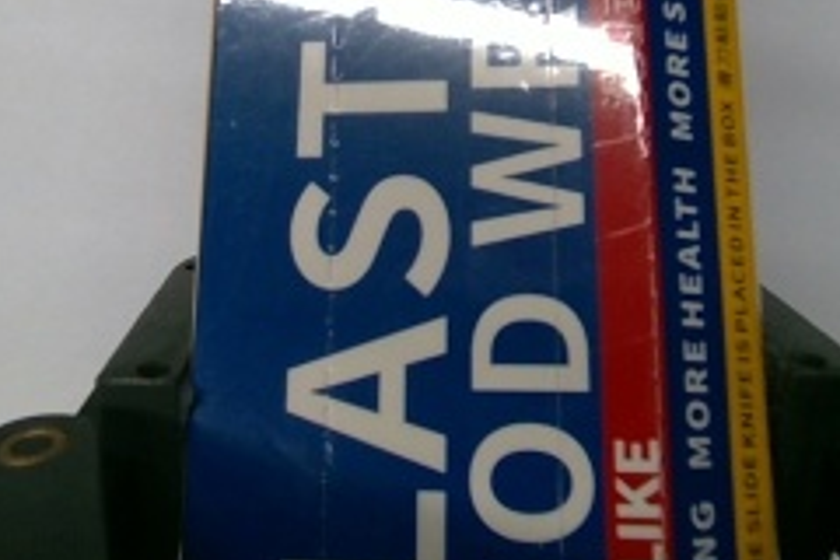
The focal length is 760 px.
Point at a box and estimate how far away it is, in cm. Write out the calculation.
Location: (446, 173)
Opposite edges: (201, 245), (750, 245)
Apparent span = 750 - 201 = 549 px
Physical span ≈ 5.3 cm
Distance from the camera = focal length · physical span / apparent span = 760 · 5.3 / 549 = 7.3 cm
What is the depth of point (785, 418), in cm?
7.1
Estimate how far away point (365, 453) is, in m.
0.070
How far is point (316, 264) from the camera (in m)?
0.075
